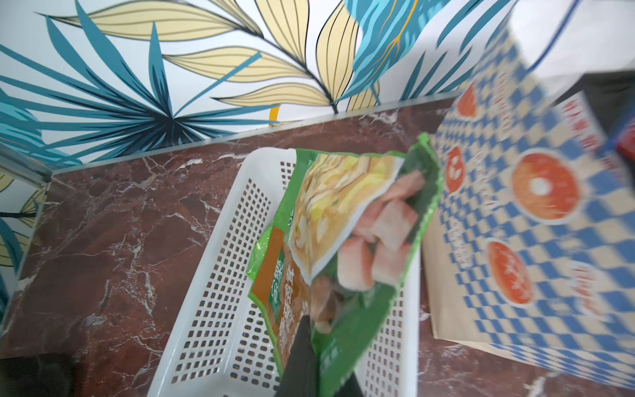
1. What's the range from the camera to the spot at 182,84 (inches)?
about 15.9 inches
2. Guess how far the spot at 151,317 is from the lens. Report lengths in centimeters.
about 34.9 centimeters
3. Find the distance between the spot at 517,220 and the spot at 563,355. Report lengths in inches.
about 3.7 inches
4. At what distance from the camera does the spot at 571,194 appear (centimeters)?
about 14.0 centimeters
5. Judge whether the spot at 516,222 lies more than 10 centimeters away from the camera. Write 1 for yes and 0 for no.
1
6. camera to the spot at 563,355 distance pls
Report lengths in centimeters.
about 16.2 centimeters
